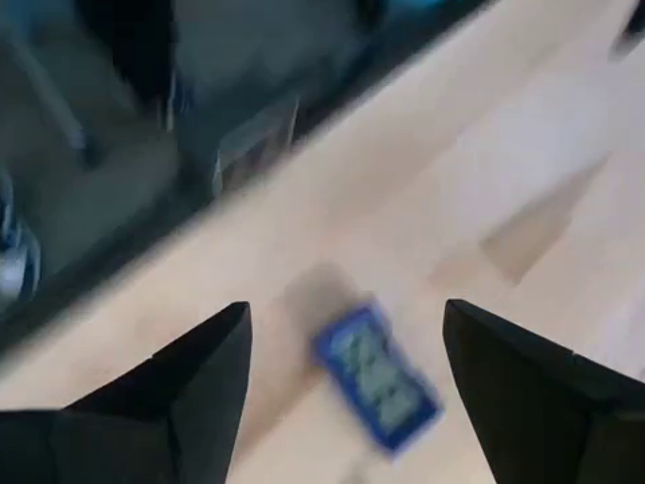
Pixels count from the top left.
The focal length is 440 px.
the depth at point column 402, row 308, in centimeters?
Answer: 22.0
Of point column 196, row 339 and point column 383, row 128, which sits deeper in the scene?
Answer: point column 383, row 128
In terms of distance from the camera, does point column 488, row 395 exceed point column 359, row 187?
Answer: no
i need the depth for point column 453, row 257
Give it in centimeters.
Answer: 23.3
Can you tell how far point column 247, row 238 is from the camera, in centimeters?
Answer: 21.1
